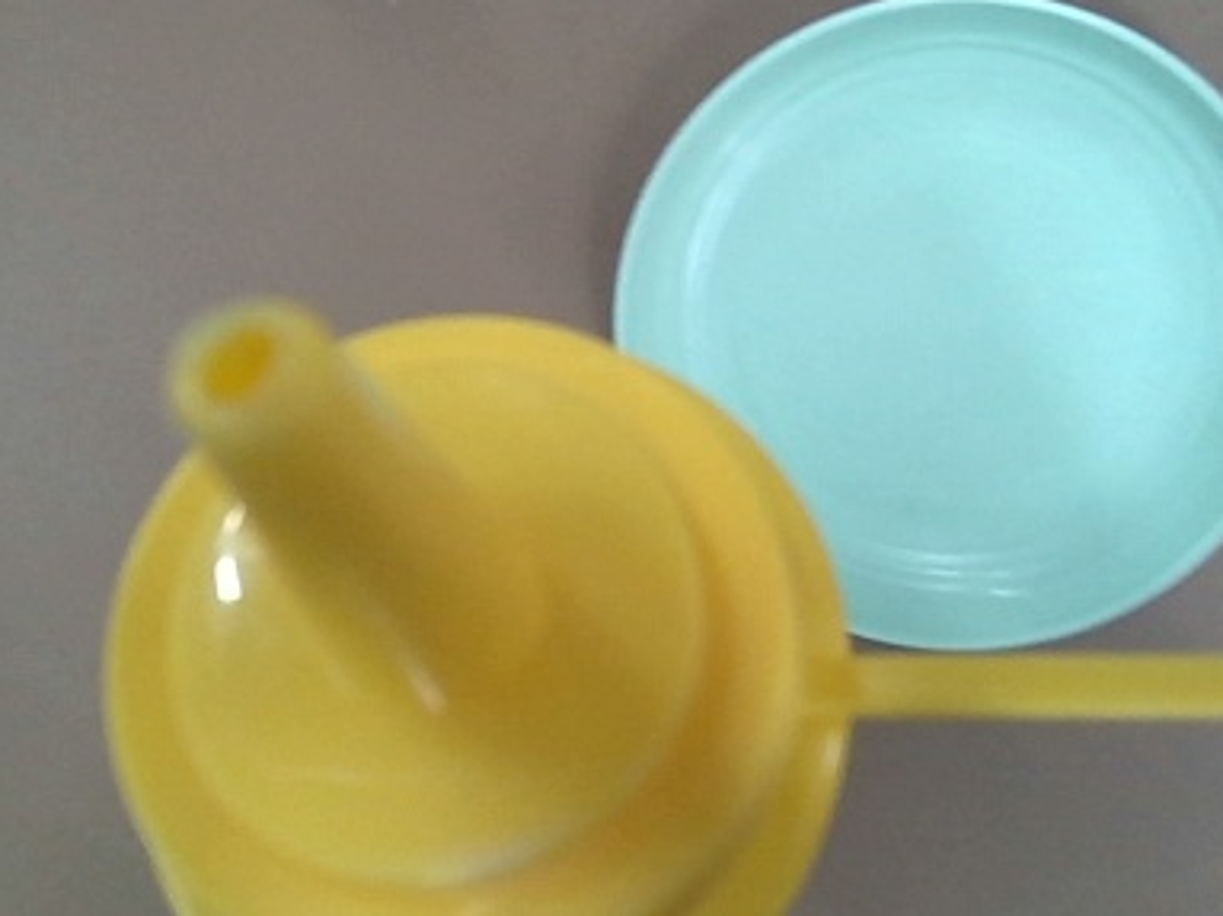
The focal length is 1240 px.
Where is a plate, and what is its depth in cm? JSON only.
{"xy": [965, 247], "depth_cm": 37.3}
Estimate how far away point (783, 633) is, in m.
0.100
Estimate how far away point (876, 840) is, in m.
0.454
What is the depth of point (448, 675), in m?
0.089
